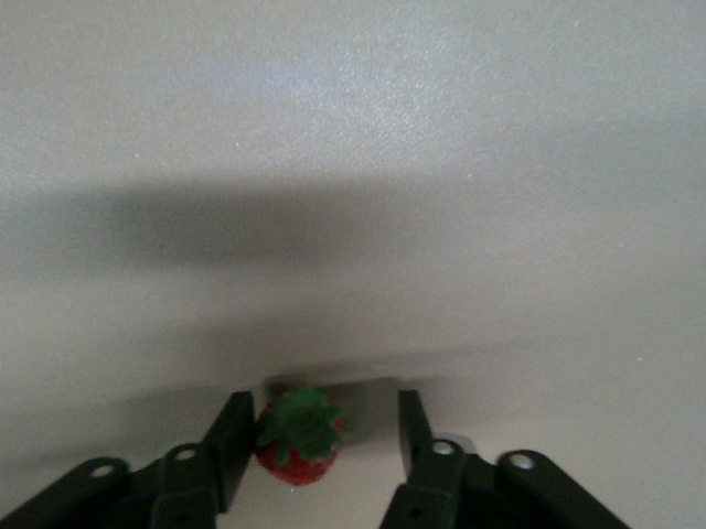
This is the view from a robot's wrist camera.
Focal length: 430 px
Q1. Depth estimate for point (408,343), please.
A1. 154mm

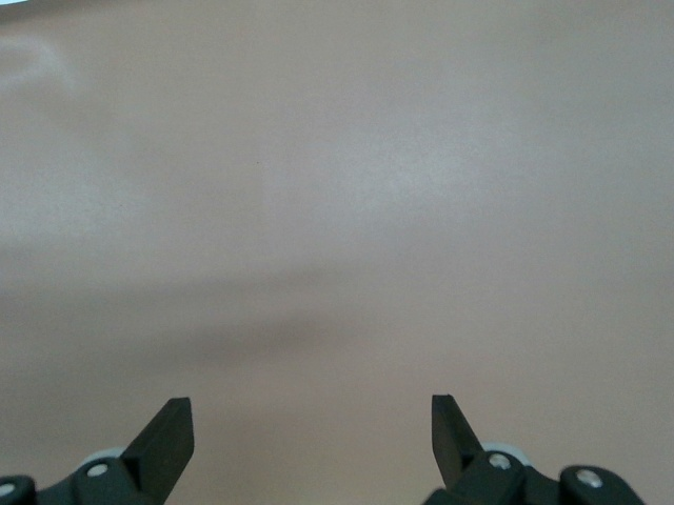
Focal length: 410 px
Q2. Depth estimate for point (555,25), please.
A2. 600mm

